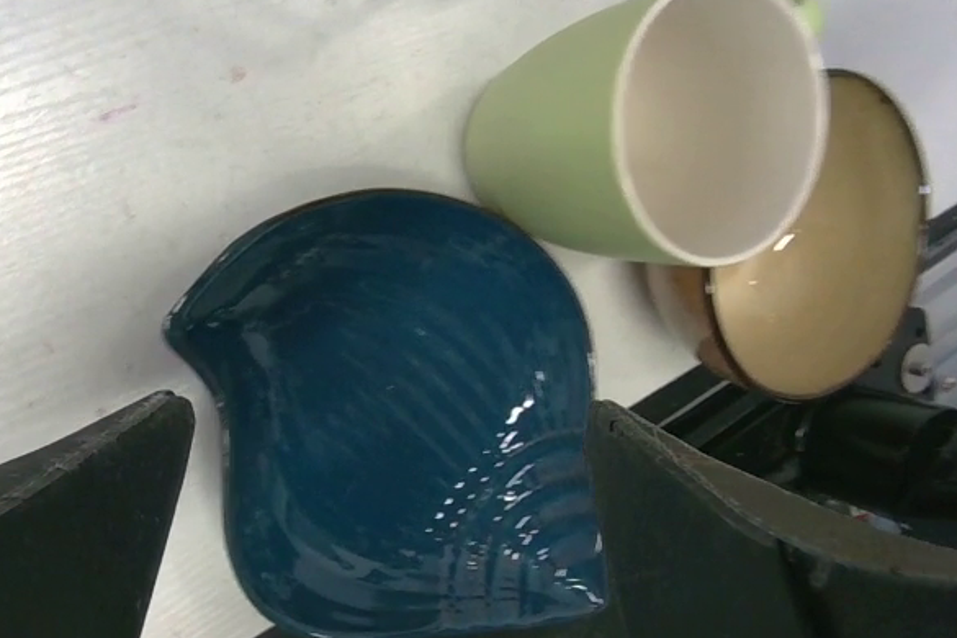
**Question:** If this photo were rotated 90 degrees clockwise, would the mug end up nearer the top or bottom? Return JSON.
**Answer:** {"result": "bottom"}

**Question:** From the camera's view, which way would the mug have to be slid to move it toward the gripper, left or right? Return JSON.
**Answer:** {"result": "left"}

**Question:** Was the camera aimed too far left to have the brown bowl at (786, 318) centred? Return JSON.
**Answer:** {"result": "yes"}

